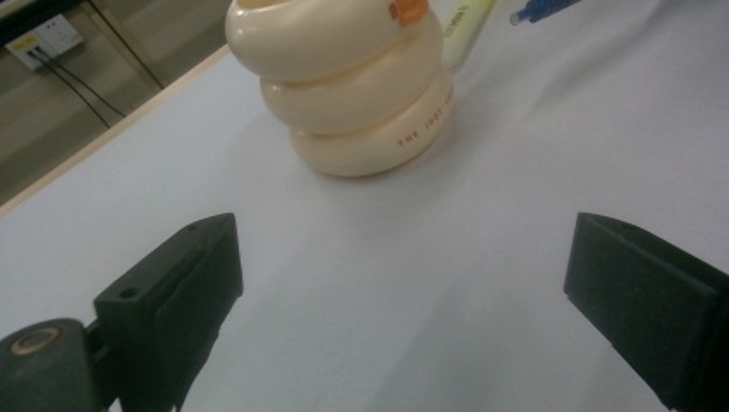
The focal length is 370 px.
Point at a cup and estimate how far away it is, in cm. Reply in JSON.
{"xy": [343, 78], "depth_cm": 16.7}
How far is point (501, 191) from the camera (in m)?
0.181
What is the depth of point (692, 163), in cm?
15.7
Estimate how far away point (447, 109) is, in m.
0.205
